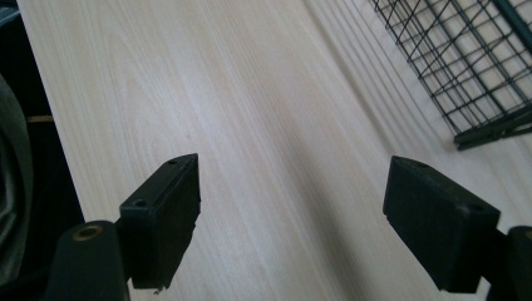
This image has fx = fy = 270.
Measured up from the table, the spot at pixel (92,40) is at 0 in.
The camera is 7 in above the table.
